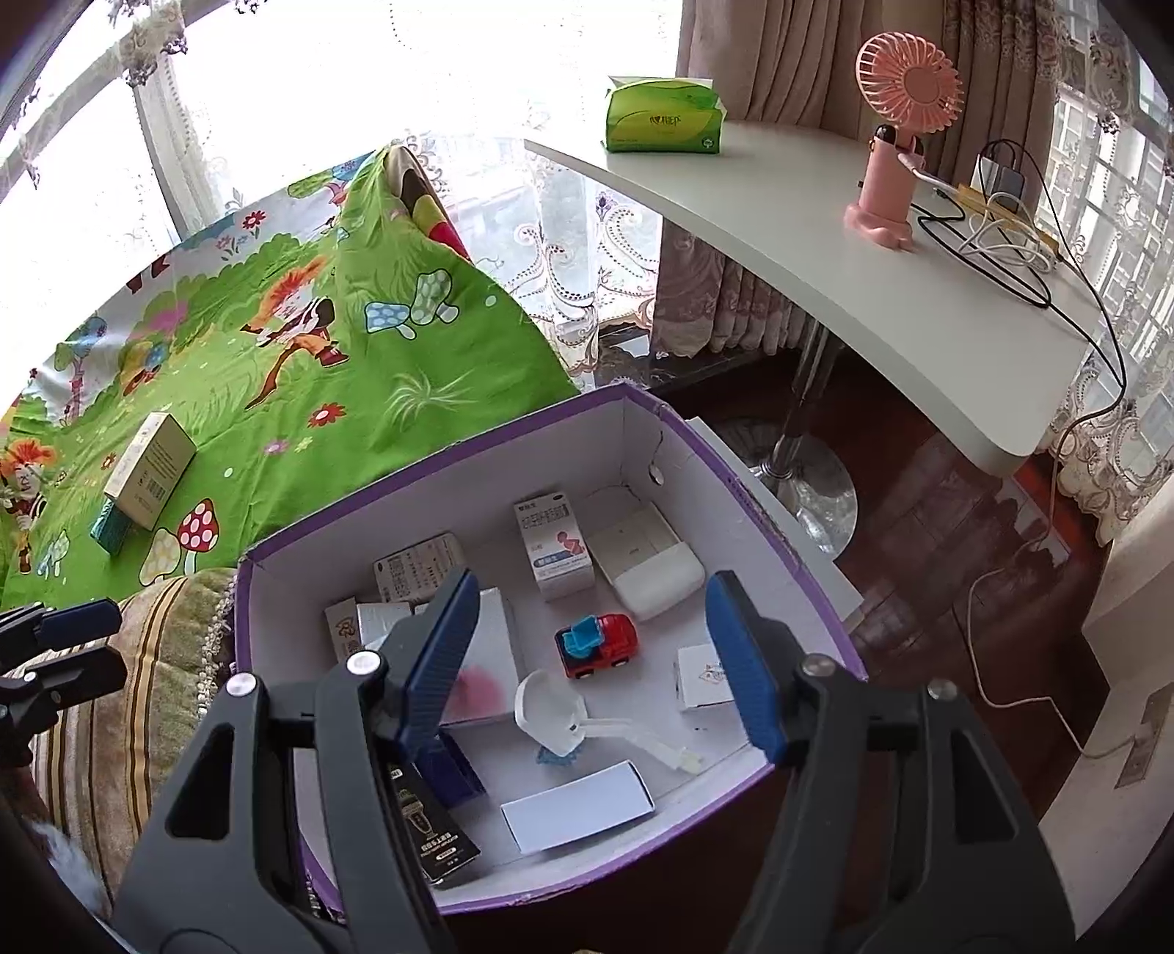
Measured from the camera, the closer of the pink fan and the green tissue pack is the pink fan.
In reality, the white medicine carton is 40 millimetres wide.
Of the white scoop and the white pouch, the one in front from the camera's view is the white scoop.
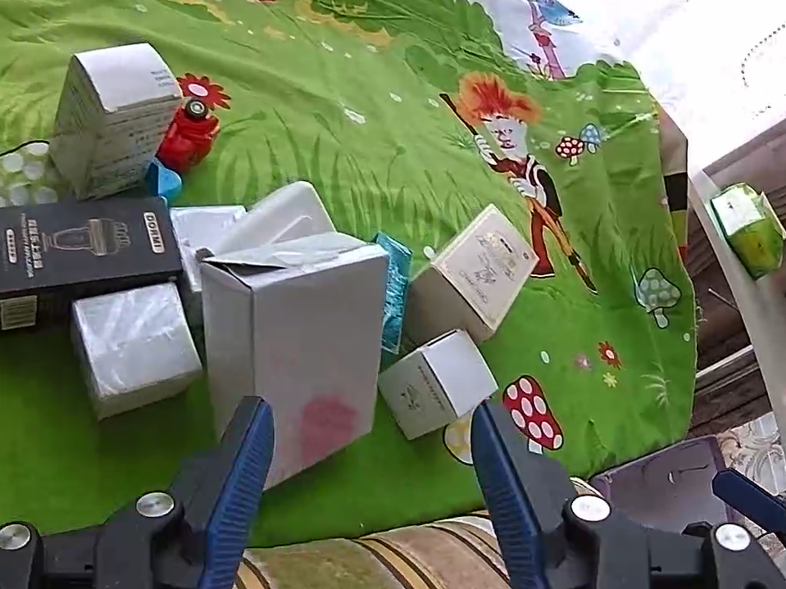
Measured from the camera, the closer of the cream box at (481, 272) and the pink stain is the pink stain.
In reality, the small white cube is 56 millimetres wide.
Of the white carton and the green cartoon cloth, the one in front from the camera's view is the white carton.
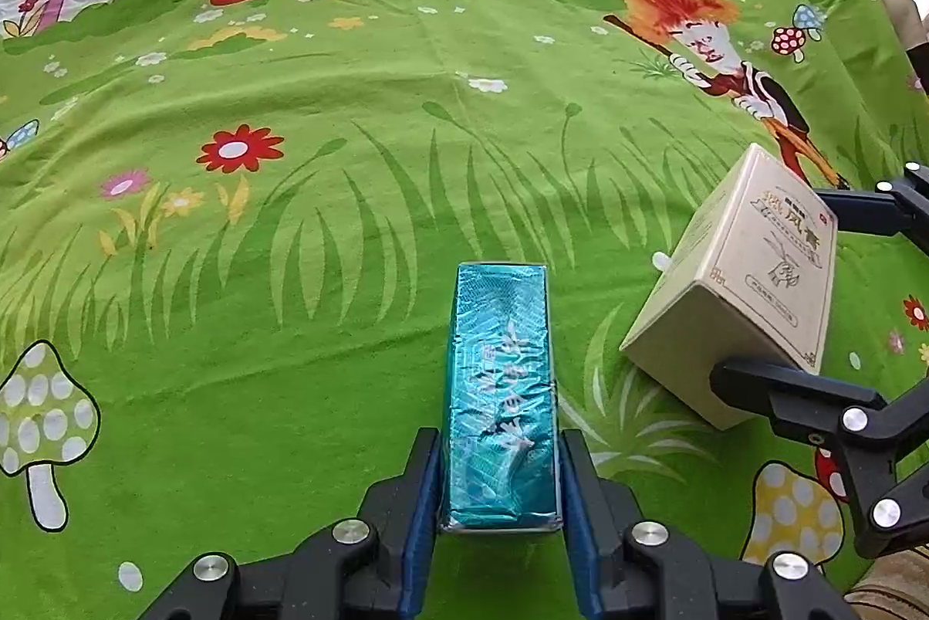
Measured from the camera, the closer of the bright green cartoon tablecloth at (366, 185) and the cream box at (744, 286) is the cream box.
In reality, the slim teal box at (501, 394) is 25 millimetres wide.
